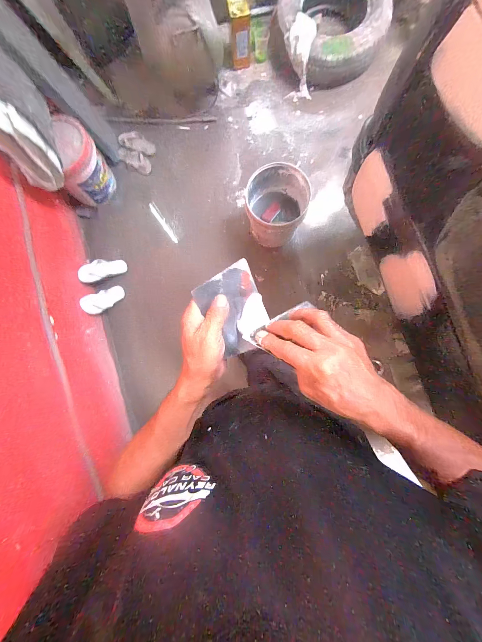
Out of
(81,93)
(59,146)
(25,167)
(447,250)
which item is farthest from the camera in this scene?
(81,93)

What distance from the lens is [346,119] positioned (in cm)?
154.5

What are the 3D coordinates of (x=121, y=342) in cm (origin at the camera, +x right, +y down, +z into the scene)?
(-71.4, 12.8, 150.4)

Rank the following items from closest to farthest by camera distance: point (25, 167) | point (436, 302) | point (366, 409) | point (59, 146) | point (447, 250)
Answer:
point (366, 409)
point (447, 250)
point (436, 302)
point (25, 167)
point (59, 146)

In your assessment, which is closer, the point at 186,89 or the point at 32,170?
the point at 32,170

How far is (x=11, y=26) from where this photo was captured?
3.492ft

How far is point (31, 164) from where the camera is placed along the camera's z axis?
1.04m

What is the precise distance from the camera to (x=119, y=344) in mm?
1493

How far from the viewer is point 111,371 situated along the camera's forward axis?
143.5 cm

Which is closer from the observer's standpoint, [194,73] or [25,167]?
[25,167]

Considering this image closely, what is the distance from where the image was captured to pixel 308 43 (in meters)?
1.34

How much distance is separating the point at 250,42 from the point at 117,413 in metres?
2.20

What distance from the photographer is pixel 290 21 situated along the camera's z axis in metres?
1.34

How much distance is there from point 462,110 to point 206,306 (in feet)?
1.93

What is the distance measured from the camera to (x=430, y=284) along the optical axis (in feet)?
2.13

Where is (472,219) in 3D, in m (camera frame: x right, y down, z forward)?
(0.461, -0.201, 0.500)

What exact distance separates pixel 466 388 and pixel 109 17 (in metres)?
2.16

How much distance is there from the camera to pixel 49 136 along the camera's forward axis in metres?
1.12

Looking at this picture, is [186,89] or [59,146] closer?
[59,146]

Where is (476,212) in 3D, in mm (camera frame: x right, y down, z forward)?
(458, -211, 489)

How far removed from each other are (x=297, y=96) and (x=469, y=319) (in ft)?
5.40

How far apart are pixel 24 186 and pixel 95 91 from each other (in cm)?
71.4

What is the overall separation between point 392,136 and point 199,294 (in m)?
0.68
